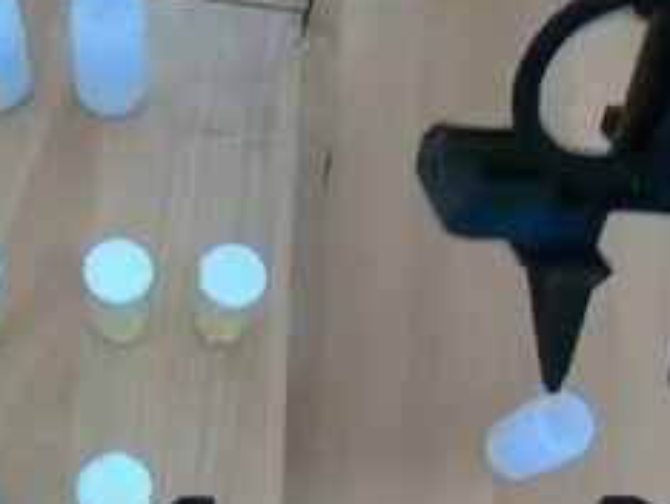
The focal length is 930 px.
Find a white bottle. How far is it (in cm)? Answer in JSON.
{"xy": [110, 21], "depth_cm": 38.7}
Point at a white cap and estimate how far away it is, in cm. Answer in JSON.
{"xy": [115, 488], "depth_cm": 33.6}
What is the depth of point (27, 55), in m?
0.419
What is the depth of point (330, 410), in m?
0.470
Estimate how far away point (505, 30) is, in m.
0.551
